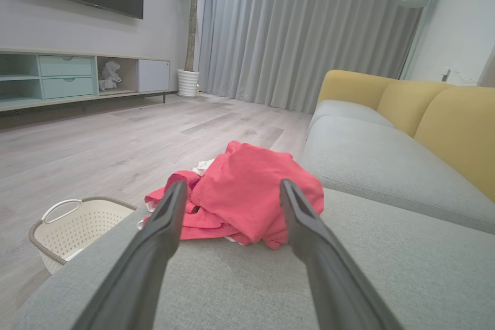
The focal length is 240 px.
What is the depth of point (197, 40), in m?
3.77
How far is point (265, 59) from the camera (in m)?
3.62
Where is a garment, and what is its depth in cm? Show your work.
Position in the image: (245, 195)
Endpoints: (192, 238), (290, 155)
Apparent span = sqrt((290 - 192)^2 + (238 - 155)^2) = 128 px
Actual span ≈ 16.3 cm
Depth = focal length * actual span / apparent span = 240 * 16.3 / 128 = 30.6 cm
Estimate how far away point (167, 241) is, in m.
0.08
